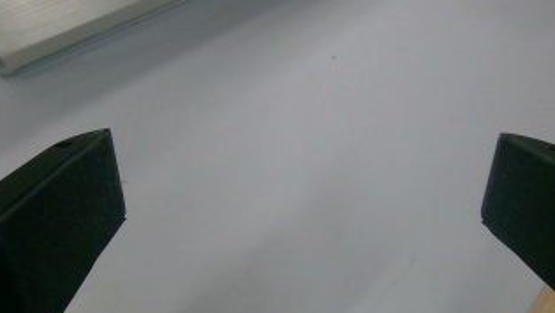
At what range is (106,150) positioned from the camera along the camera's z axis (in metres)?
0.09

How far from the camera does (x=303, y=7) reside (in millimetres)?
259

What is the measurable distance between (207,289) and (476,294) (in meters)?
0.11

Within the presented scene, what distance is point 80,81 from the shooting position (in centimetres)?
20.5

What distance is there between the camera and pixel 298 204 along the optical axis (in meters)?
0.17

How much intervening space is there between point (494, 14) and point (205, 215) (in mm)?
252

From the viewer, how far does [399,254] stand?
164 mm

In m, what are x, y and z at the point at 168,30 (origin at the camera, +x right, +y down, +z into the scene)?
(-0.067, -0.078, 0.234)

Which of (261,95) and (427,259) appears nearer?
(427,259)

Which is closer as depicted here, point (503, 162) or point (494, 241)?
point (503, 162)

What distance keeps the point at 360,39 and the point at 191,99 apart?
11.6cm

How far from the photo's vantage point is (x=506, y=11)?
27.9 cm

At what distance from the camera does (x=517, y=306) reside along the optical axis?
0.15 meters

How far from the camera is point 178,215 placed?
0.544ft

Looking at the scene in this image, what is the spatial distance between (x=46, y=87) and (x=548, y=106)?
0.933 ft

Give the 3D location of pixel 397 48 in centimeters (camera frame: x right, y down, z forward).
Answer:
(7.6, -6.9, 24.3)

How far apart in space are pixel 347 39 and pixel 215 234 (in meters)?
0.15

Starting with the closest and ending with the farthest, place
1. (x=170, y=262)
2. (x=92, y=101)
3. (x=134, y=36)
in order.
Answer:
(x=170, y=262) → (x=92, y=101) → (x=134, y=36)

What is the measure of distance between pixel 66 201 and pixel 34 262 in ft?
0.04

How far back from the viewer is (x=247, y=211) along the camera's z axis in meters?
0.17

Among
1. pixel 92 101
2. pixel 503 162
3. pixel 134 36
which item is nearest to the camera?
pixel 503 162

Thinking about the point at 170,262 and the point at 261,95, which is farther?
the point at 261,95

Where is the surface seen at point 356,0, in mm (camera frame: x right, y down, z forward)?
(56, -110, 269)
